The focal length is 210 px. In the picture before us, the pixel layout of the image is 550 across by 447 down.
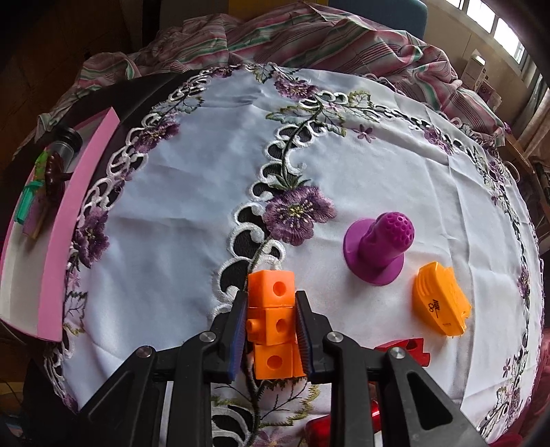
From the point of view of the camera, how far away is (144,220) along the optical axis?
15.6cm

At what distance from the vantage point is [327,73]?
10.57 inches

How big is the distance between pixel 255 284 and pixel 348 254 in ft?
0.266

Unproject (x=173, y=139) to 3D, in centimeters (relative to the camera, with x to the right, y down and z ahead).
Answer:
(-10.7, -11.2, 19.7)

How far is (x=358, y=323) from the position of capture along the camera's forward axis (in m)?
0.133

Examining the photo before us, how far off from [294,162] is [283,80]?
18.1 cm

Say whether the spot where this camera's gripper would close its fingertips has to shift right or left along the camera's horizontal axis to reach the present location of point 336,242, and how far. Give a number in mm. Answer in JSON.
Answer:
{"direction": "right", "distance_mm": 50}

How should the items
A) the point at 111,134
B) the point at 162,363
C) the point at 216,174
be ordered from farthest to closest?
the point at 111,134, the point at 216,174, the point at 162,363

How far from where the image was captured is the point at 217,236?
0.509 feet

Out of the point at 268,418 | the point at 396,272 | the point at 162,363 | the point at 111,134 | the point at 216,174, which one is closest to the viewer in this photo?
the point at 162,363

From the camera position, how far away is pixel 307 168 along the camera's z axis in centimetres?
18.7

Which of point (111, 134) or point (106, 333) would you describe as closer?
point (106, 333)

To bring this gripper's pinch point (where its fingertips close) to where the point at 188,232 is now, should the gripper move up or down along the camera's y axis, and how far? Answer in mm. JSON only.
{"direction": "up", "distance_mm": 43}

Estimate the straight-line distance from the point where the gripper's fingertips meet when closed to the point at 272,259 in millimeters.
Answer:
32

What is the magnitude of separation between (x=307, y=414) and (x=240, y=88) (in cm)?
36.6

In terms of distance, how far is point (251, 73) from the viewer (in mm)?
261

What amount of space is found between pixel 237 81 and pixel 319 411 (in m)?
0.394

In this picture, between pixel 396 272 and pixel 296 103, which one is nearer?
pixel 396 272

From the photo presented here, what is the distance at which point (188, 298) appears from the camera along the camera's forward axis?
135 millimetres

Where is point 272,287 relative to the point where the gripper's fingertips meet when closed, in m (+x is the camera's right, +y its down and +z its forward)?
(0.000, -0.012, -0.023)

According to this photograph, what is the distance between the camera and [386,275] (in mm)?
148

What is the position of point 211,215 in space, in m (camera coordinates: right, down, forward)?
(-0.046, -0.020, 0.162)

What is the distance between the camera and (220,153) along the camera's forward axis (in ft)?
0.621

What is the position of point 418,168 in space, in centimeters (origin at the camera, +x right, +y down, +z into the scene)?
(17.9, -8.7, 19.8)

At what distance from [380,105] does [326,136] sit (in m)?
0.148

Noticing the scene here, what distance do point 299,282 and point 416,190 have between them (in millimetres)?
165

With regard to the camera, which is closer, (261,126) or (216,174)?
(216,174)
